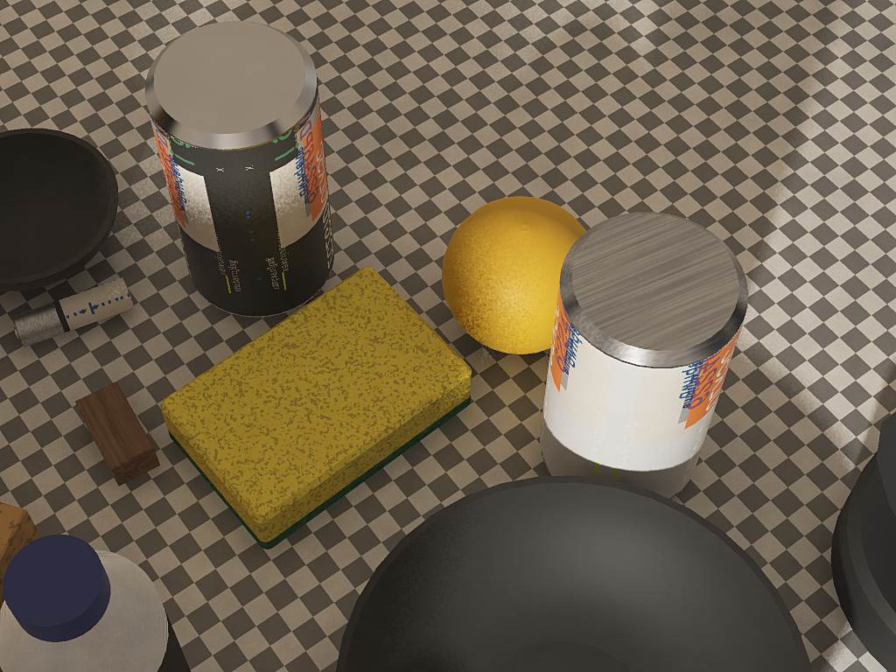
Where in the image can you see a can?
(640, 350)

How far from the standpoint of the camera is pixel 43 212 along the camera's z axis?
2.177ft

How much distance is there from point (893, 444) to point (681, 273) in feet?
0.302

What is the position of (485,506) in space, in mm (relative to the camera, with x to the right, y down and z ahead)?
(14, 64, 544)

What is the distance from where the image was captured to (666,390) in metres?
0.501

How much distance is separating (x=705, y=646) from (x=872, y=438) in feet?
0.418

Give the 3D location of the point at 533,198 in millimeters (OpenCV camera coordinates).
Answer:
(36, -57, 601)

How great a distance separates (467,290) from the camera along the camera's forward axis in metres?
0.587

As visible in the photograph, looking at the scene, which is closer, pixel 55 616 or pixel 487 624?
pixel 55 616

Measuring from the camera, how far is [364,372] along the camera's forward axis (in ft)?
1.940

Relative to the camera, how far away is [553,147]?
0.692 m

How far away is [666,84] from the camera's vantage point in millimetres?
714

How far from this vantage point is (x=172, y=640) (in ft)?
1.608

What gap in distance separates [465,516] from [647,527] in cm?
7.0

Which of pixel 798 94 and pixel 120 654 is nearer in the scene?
pixel 120 654

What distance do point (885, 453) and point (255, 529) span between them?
239mm

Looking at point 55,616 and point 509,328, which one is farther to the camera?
point 509,328

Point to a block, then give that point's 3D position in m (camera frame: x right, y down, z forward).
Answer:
(117, 433), at (-0.135, 0.040, 0.588)

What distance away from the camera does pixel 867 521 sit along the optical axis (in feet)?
1.799
